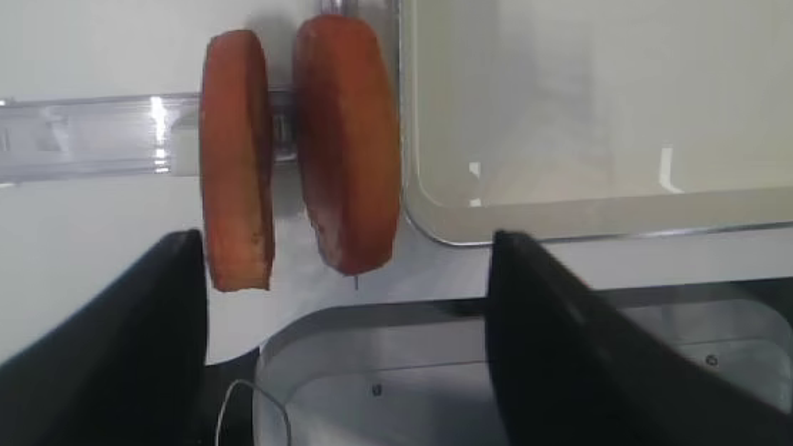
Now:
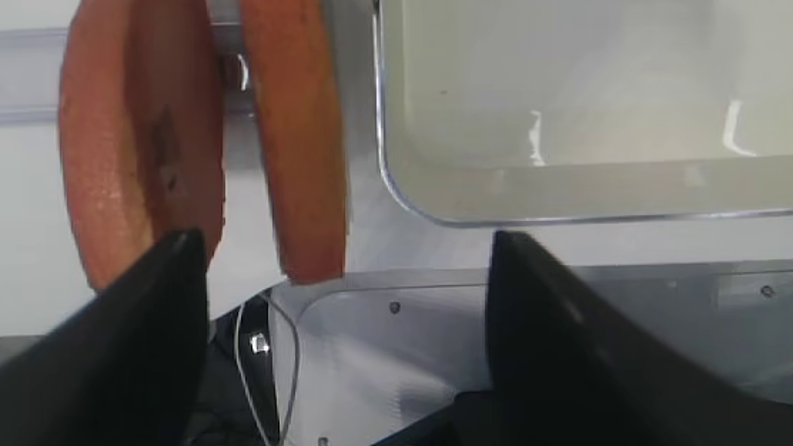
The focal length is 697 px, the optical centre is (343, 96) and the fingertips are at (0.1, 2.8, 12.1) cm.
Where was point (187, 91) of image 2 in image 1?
[266, 127]
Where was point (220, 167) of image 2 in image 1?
[270, 209]
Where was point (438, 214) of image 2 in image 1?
[444, 237]
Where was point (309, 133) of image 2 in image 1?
[377, 134]
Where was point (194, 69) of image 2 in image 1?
[266, 114]
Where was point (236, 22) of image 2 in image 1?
[284, 88]
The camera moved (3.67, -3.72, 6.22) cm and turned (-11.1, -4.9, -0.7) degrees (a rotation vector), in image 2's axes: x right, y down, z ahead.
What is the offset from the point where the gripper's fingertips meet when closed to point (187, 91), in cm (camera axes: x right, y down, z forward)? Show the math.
Match in image 1: (266, 127)
Lens distortion: small
Without the rotation = (266, 127) rotated by (11.1, 4.9, 0.7) degrees = (326, -9)
Disparity in x = 326 - 187 = 139 px
Pixels from centre = 326 - 343 = -17 px
Depth = (focal length * move right - pixels from centre * move ahead) / disparity = (697 * 3.67 - (-17) * 6.22) / 139 = (2557.99 - (-105.74)) / 139 = 2663.73 / 139 = 19.2 cm
Right of the camera = (x - centre x) * depth / focal length = (187 - 343) * 19.2 / 697 = -4.3 cm
Down from the camera = (y - centre y) * depth / focal length = (91 - 96) * 19.2 / 697 = -0.1 cm
Offset = (right, down, depth) - fingertips = (-4.3, -0.1, 19.2) - (0.1, 2.8, 12.1) = (-4.4, -2.9, 7.1) cm
Would the fingertips close on that exact spot? no
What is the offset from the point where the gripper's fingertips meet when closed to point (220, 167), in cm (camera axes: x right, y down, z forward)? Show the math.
Match in image 1: (270, 209)
Lens distortion: small
Without the rotation = (270, 209) rotated by (11.1, 4.9, 0.7) degrees = (330, 72)
Disparity in x = 330 - 220 = 110 px
Pixels from centre = 330 - 343 = -13 px
Depth = (focal length * move right - pixels from centre * move ahead) / disparity = (697 * 3.67 - (-13) * 6.22) / 110 = (2557.99 - (-80.86)) / 110 = 2638.85 / 110 = 24.0 cm
Right of the camera = (x - centre x) * depth / focal length = (220 - 343) * 24.0 / 697 = -4.2 cm
Down from the camera = (y - centre y) * depth / focal length = (167 - 96) * 24.0 / 697 = 2.4 cm
Offset = (right, down, depth) - fingertips = (-4.2, 2.4, 24.0) - (0.1, 2.8, 12.1) = (-4.3, -0.4, 11.9) cm
Would the fingertips close on that exact spot? no
